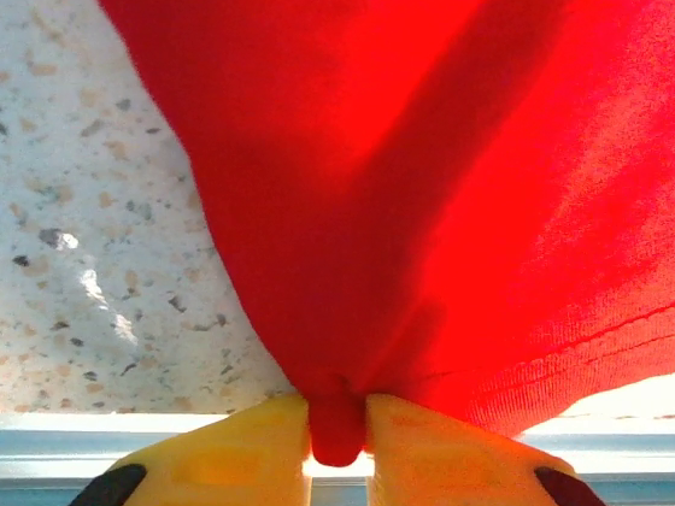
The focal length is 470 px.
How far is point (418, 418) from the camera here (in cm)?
7.8

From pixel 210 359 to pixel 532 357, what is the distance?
5.9 centimetres

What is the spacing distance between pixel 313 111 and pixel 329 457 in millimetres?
63

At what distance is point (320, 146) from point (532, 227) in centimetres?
3.7

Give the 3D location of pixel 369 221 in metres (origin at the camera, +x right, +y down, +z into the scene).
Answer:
(0.005, -0.005, 0.073)

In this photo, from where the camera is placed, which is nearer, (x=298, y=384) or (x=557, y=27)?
(x=557, y=27)

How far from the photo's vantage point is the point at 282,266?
7.5 cm

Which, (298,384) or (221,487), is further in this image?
(298,384)

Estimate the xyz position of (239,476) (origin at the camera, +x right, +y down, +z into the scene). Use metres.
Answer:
(-0.015, 0.033, 0.070)

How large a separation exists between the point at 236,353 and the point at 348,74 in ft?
0.17

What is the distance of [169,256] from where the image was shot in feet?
0.24

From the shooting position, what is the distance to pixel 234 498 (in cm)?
5.9

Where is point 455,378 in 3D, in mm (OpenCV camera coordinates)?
(22, 23, 88)

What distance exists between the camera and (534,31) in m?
0.06

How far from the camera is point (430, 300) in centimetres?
8.0

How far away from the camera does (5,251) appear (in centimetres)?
6.9

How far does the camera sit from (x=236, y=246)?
0.07 metres

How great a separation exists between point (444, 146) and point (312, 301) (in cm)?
3.2

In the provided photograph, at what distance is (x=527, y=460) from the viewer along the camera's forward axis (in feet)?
0.21

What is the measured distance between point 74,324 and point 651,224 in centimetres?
9.9

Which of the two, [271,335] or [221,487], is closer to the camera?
[221,487]
